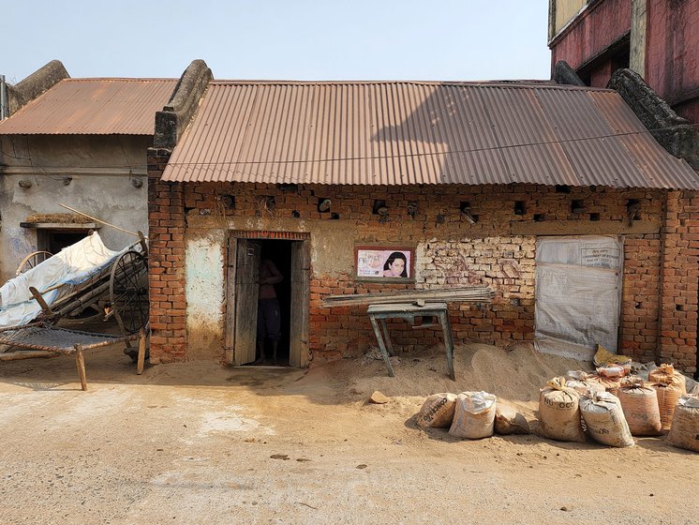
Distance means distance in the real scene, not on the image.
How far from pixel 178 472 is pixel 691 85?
33.0 ft

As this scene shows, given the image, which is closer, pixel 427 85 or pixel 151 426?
pixel 151 426

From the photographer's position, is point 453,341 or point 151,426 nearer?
point 151,426

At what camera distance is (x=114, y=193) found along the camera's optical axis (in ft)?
41.4

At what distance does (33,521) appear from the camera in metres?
3.47

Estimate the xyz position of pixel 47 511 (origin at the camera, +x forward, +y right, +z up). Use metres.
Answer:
(3.61, -2.15, -1.77)

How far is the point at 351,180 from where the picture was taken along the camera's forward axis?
23.4 feet

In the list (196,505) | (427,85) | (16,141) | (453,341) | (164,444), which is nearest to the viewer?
(196,505)

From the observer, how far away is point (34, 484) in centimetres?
403

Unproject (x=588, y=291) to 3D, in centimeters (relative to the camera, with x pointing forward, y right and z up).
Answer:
(766, 361, -43)

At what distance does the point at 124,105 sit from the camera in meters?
13.4

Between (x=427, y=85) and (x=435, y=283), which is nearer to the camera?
(x=435, y=283)

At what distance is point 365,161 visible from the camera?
7605 millimetres

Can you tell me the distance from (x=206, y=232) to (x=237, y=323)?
1472 mm

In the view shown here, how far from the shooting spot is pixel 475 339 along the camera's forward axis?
7629 mm

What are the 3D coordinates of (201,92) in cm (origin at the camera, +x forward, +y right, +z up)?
(923, -269, 309)

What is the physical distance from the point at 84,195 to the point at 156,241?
255 inches

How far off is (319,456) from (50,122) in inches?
461

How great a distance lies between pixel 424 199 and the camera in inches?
300

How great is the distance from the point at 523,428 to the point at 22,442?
5.00 m

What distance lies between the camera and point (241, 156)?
7.71 meters

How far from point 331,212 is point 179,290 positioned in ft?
8.36

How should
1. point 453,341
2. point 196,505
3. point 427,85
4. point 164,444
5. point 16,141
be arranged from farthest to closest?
1. point 16,141
2. point 427,85
3. point 453,341
4. point 164,444
5. point 196,505
